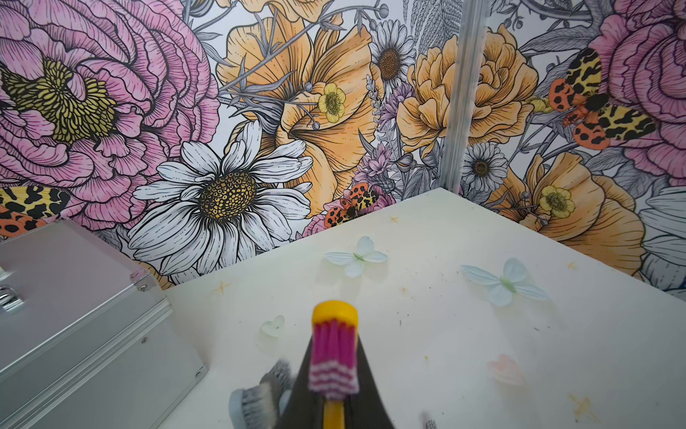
50 cm: is point 241,310 farther than that from the camera? (yes/no)
no
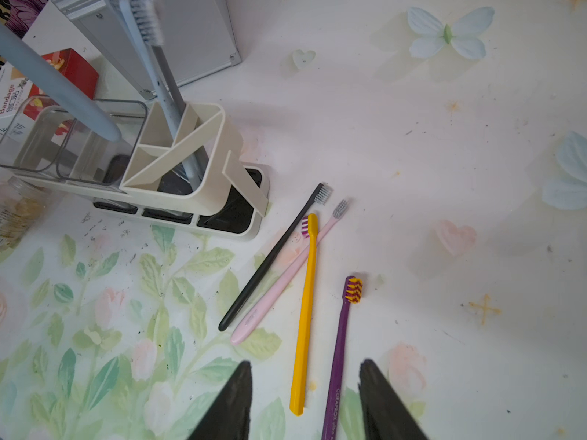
19 cm: is point 147,274 farther than that from the camera? (yes/no)
yes
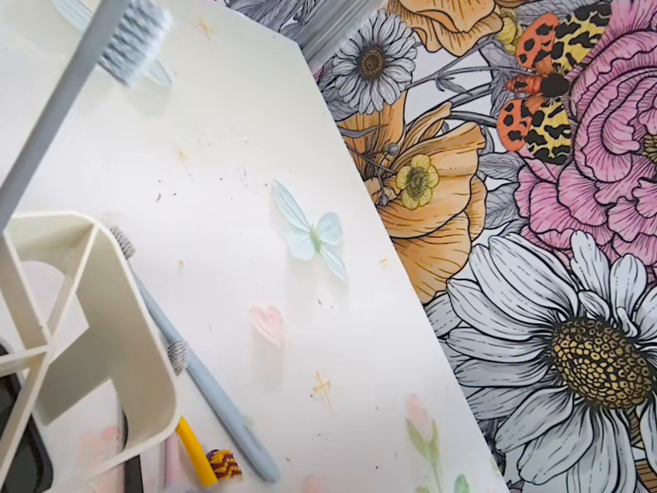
30 cm: is point 83,337 farther than that from the camera? (yes/no)
no
